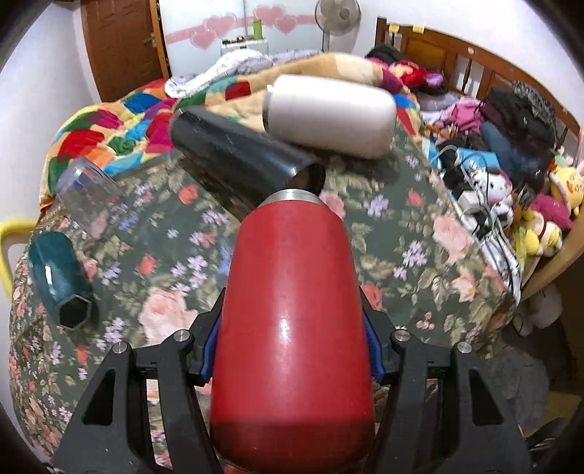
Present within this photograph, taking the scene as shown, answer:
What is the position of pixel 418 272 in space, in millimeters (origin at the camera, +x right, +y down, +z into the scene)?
(103, 31, 162)

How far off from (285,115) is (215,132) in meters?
0.07

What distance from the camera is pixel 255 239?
3.50 inches

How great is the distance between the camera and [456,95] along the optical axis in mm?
731

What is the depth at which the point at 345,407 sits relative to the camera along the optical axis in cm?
4.7

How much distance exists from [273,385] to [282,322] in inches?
0.78

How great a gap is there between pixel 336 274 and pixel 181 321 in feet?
0.41

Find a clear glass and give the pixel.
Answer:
(86, 193)

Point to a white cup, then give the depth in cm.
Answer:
(329, 114), 19.2 cm

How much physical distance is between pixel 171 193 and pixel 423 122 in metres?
0.85

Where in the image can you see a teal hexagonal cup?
[60,281]

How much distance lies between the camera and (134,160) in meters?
0.40

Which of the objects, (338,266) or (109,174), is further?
(109,174)

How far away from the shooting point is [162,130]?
0.41m

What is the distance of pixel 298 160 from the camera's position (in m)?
0.15

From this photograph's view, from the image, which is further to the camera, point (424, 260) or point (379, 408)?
point (424, 260)

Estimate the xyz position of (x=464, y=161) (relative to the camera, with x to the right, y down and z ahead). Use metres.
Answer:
(0.504, -0.217, 0.492)

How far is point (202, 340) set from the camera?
0.231 ft

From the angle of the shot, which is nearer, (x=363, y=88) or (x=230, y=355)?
(x=230, y=355)

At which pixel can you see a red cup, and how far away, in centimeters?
(292, 321), 6.4 centimeters

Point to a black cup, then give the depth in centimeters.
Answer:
(241,156), 16.0 centimeters

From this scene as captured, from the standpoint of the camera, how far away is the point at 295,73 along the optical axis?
0.51m
